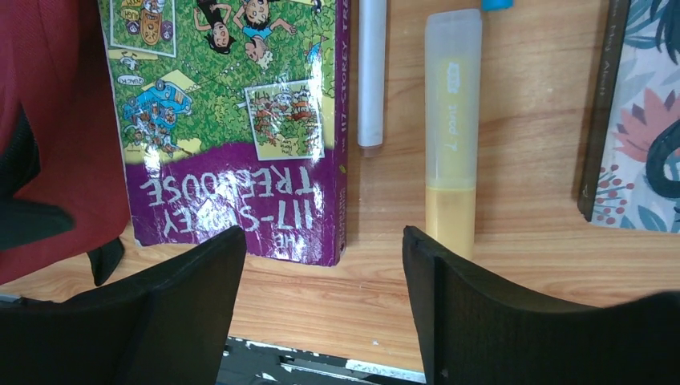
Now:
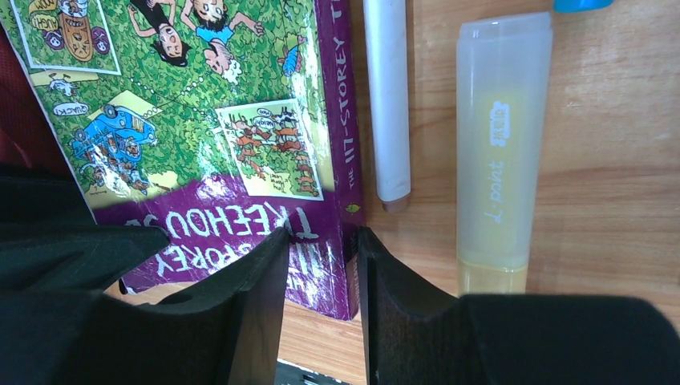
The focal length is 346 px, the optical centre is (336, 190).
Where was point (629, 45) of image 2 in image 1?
[524, 33]
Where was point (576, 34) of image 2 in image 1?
[495, 26]
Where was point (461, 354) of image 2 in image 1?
on the gripper
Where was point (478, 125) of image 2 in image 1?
[439, 81]
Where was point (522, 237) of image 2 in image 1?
[470, 161]
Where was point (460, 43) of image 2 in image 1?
[427, 28]
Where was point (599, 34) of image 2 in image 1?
[507, 26]
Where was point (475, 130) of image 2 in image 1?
[437, 85]
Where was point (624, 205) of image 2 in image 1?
[532, 141]
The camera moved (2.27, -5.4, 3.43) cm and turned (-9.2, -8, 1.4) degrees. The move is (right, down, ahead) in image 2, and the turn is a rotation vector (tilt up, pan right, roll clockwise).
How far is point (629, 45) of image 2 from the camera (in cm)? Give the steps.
In image 1: (524, 33)
Lens distortion: small
Without the rotation = (524, 33) rotated by (9.2, 8, -1.4) degrees = (611, -67)
Parallax in y = -67 - 45 = -112 px
Pixels from centre = -67 - 190 = -257 px
Depth = (focal length * move down - pixels from centre * move ahead) / parallax = (346 * (-5.4) - (-257) * 3.43) / (-112) = (-1868.4 - (-881.51)) / (-112) = -986.89 / (-112) = 8.8 cm
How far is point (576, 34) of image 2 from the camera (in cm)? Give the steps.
In image 1: (495, 26)
Lens distortion: small
Without the rotation = (495, 26) rotated by (9.2, 8, -1.4) degrees = (573, -72)
Parallax in y = -72 - 34 = -106 px
Pixels from centre = -72 - 190 = -262 px
Depth = (focal length * move down - pixels from centre * move ahead) / parallax = (346 * (-5.4) - (-262) * 3.43) / (-106) = (-1868.4 - (-898.66)) / (-106) = -969.74 / (-106) = 9.1 cm
